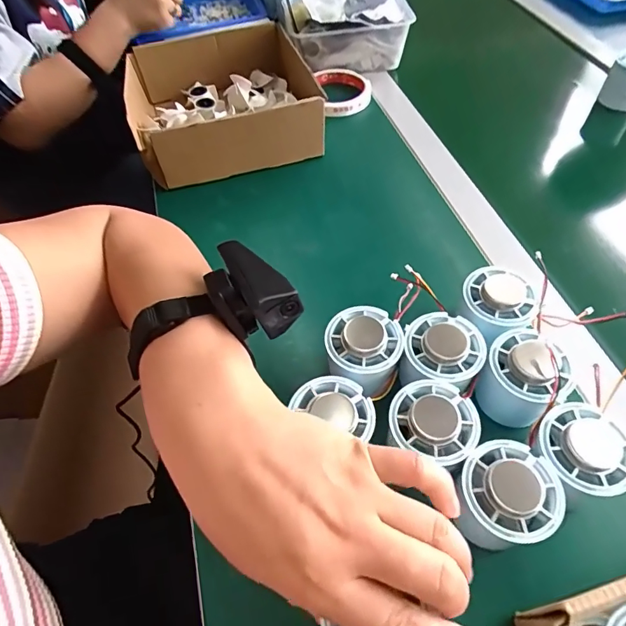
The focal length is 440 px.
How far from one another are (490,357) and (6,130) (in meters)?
0.657

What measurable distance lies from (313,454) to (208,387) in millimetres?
60

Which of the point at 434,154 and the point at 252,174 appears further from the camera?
the point at 434,154

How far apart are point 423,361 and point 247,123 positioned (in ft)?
0.985

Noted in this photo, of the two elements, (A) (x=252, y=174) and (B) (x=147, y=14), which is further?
(B) (x=147, y=14)

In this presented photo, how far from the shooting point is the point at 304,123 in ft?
1.510

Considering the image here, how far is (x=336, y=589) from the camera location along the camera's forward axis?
0.567 ft

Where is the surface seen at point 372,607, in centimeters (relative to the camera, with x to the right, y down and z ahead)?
(2.4, 11.9, 17.3)

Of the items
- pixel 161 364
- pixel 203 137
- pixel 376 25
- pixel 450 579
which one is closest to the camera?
pixel 450 579

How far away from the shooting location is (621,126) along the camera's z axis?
583 mm

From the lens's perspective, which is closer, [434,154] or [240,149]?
[240,149]

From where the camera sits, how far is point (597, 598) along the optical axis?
0.642 feet

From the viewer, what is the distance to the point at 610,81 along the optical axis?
0.549 m

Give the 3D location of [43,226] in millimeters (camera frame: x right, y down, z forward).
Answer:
(-189, -61, 313)

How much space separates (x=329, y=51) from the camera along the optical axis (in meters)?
0.604

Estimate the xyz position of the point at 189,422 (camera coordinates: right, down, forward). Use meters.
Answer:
(-0.057, 0.051, 0.203)

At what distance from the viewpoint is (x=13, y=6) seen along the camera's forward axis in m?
0.566

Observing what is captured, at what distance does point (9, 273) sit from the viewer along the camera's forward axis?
261mm

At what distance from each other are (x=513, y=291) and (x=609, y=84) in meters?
0.422

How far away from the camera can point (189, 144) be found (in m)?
0.442

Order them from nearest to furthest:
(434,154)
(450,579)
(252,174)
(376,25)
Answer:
1. (450,579)
2. (252,174)
3. (376,25)
4. (434,154)

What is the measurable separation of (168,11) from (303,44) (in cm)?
22.0

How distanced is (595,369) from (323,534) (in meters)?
0.243
